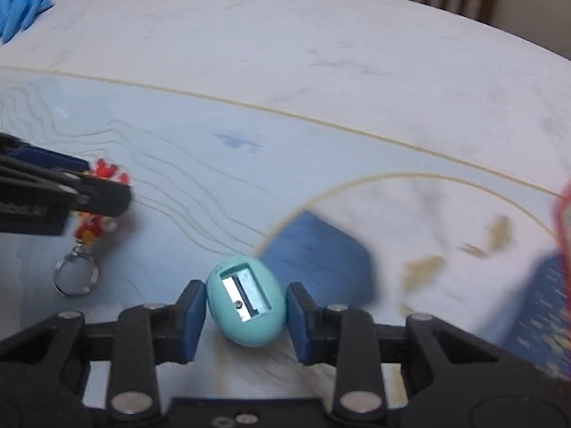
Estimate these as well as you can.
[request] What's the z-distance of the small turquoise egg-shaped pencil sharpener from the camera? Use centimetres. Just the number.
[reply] 13
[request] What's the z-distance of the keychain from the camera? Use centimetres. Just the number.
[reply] 21
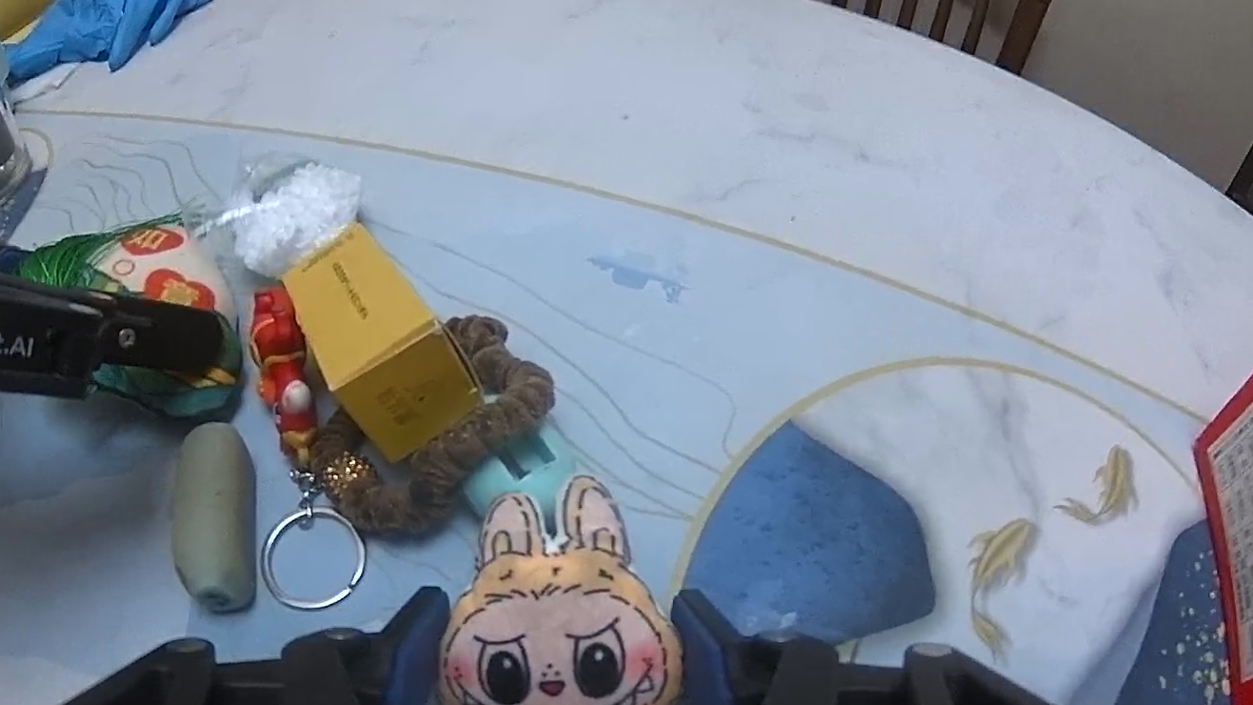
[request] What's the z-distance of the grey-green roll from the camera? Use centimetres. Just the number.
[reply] 17
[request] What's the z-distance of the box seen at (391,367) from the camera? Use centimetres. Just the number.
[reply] 16
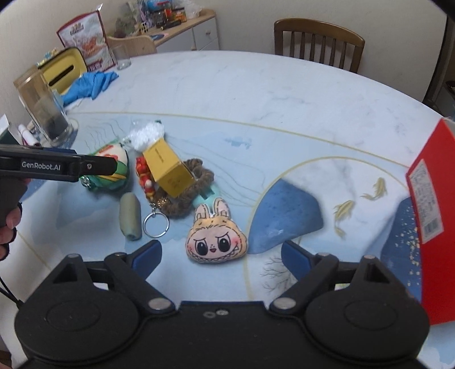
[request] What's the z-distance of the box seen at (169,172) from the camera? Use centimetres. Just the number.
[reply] 19
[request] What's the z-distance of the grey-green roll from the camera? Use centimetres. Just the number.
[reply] 21
